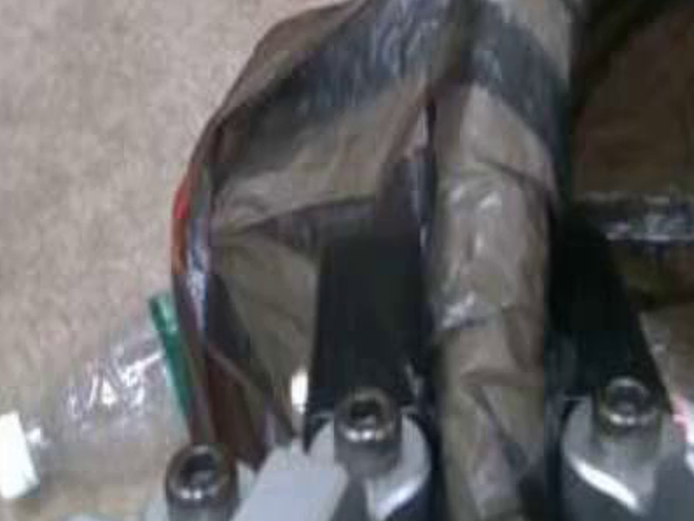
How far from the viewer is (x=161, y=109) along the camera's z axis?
1.948 ft

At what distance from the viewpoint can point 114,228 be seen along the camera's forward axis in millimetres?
553

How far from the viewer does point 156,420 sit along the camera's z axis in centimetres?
46.8

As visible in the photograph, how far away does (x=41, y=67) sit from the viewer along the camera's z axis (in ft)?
1.961

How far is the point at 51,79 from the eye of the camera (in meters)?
0.595

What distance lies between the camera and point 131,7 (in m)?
0.627

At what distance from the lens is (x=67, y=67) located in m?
0.600

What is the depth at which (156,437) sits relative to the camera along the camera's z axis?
18.59 inches

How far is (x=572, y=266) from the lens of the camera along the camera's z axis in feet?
0.399
